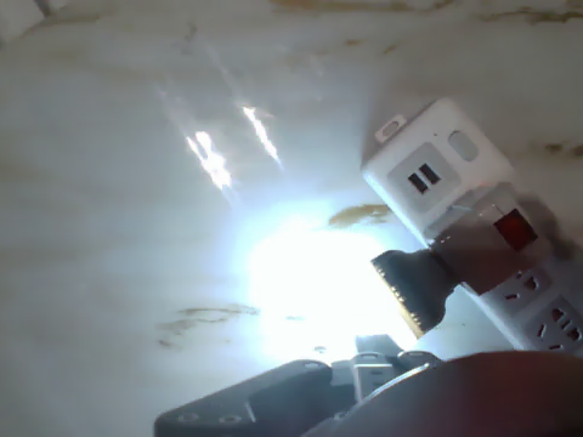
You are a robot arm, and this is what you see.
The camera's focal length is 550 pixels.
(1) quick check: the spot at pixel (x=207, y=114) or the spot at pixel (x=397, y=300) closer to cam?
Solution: spot at pixel (x=397, y=300)
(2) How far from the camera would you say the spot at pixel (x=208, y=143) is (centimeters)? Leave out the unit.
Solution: 36.7
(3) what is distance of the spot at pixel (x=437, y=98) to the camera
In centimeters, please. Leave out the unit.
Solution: 36.5
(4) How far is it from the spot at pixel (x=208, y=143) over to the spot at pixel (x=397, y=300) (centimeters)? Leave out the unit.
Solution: 16.5
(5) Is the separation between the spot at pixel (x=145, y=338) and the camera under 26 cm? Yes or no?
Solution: No.
